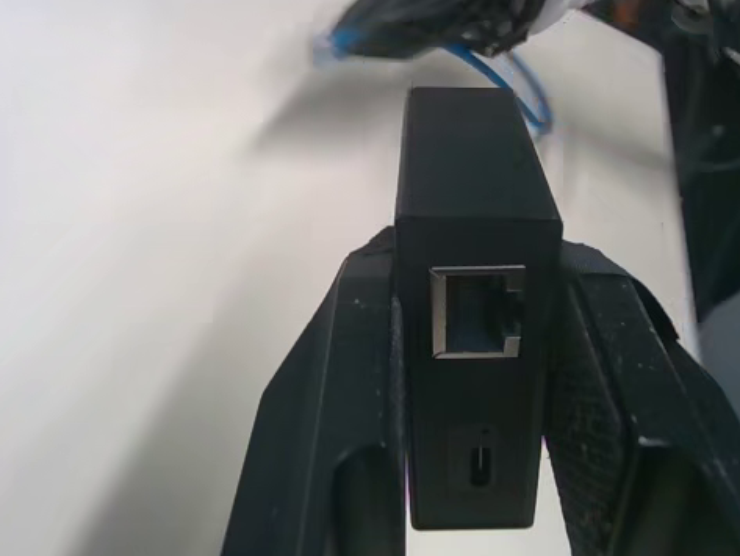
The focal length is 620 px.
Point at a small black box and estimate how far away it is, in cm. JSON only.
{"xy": [477, 292], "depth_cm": 7.6}
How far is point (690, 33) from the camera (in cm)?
38.0
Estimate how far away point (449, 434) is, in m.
0.08
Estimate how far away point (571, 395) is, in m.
0.07
